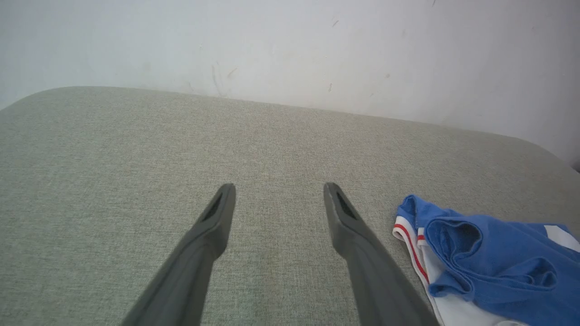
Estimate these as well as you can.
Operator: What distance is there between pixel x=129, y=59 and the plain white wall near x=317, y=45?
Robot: 405 mm
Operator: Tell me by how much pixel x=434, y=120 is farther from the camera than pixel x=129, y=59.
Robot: 123 mm
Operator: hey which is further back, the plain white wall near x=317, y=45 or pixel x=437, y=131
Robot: the plain white wall near x=317, y=45
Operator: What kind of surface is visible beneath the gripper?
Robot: The surface is a greyish-beige, upholstered-looking expanse with a fine woven texture.
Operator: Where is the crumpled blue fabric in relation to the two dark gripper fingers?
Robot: The crumpled blue fabric is to the right of the two gripper fingers.
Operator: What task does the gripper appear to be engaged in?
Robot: The gripper appears to be positioned for handling a crumpled piece of fabric, although it is not holding anything at this moment.
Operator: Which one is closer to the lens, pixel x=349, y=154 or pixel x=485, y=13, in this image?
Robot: pixel x=349, y=154
